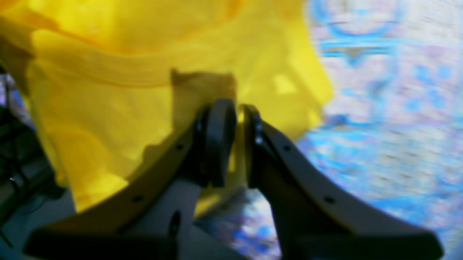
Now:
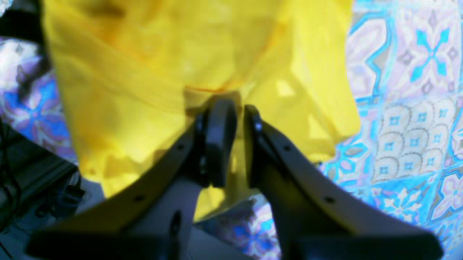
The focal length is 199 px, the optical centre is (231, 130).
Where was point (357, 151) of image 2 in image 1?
[350, 169]
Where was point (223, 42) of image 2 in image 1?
[243, 65]
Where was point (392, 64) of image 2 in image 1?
[393, 95]
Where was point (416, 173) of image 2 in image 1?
[400, 192]
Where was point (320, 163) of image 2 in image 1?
hidden
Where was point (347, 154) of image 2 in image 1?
[342, 171]
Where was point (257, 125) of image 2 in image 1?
on the gripper
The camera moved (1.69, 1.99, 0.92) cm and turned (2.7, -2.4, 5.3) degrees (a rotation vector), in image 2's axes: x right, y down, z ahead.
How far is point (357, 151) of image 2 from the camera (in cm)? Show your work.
Same point in image 1: (350, 169)
Lens distortion: small
With the camera's turn undone = (350, 169) rotated by (-2.7, 2.4, -5.3) degrees = (366, 168)
Disparity in y = 168 - 151 = 17 px
Pixels from centre = 168 - 130 = 38 px
Depth = (focal length × move down - pixels from centre × move ahead) / disparity = (199 × 1.99 - 38 × 0.92) / 17 = (396.01 - 34.96) / 17 = 361.05 / 17 = 21.2 cm
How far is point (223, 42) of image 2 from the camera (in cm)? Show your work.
Same point in image 1: (243, 65)
Lens distortion: small
With the camera's turn undone = (243, 65) rotated by (-2.7, 2.4, -5.3) degrees = (246, 74)
Disparity in y = 74 - 42 = 32 px
Pixels from centre = 74 - 130 = -56 px
Depth = (focal length × move down - pixels from centre × move ahead) / disparity = (199 × 1.99 - (-56) × 0.92) / 32 = (396.01 - (-51.52)) / 32 = 447.53 / 32 = 14.0 cm
